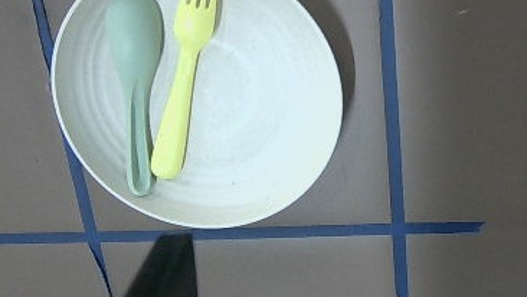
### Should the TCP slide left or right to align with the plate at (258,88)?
Left

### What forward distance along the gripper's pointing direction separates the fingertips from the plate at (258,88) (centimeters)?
31.2 centimeters

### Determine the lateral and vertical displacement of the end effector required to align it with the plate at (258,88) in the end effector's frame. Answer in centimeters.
8.1 centimeters to the left and 2.9 centimeters down

